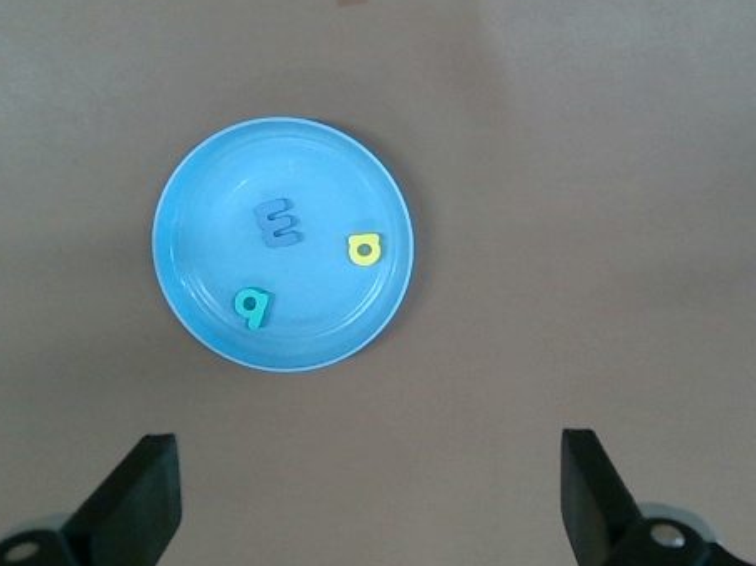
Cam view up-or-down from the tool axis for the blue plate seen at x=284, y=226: Up.
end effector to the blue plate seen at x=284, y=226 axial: 34.5 cm.
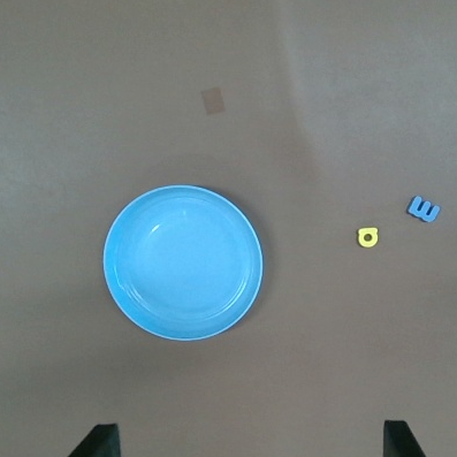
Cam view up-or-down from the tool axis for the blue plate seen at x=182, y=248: Up.
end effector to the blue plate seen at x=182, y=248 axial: 41.5 cm.
